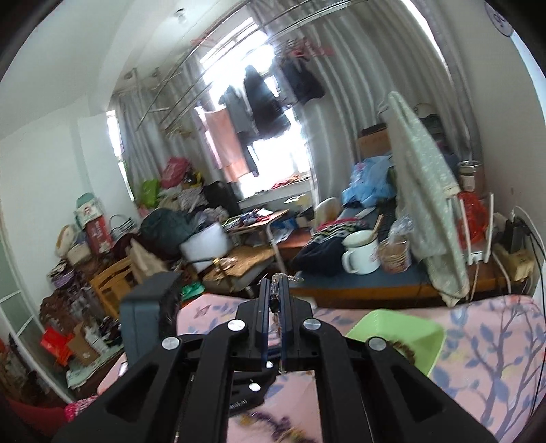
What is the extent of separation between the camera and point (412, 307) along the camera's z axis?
1.194ft

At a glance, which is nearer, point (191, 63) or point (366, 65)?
point (366, 65)

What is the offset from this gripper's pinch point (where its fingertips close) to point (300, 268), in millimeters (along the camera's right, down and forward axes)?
(72, 65, 465)

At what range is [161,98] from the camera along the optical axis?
214.3cm

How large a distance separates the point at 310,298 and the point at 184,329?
42.5 centimetres

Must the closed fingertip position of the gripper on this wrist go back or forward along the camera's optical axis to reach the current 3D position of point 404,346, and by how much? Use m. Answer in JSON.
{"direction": "forward", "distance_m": 0.149}

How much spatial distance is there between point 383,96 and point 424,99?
0.327 m

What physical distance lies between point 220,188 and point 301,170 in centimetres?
96.5

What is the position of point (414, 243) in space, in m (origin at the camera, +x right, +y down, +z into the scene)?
(0.309, 0.024, 0.387)

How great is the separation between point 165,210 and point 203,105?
113.7 cm

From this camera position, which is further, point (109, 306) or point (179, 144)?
point (179, 144)

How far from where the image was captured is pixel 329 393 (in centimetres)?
4.6

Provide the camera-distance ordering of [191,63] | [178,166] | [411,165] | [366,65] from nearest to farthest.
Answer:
[411,165] < [366,65] < [191,63] < [178,166]

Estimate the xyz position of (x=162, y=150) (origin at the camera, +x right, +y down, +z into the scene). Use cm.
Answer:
(-147.8, -109.3, 233.4)

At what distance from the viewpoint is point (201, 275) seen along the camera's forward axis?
1.779 metres

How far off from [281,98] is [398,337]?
1.562 m

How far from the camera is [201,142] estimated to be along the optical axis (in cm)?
226.8

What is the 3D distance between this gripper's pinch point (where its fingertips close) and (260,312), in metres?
0.041

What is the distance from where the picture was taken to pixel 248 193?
2.243 m

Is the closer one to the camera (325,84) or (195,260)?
(325,84)

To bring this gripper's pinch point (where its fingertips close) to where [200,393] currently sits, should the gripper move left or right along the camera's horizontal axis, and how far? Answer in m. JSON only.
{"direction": "left", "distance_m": 0.022}

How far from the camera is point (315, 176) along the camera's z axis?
161.8 cm

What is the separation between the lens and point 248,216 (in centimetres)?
203.2

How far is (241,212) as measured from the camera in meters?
2.338

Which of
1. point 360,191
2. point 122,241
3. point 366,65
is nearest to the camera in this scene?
point 360,191

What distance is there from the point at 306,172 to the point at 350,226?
1466mm

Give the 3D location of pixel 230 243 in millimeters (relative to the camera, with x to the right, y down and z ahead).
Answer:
(-446, 113, 2068)
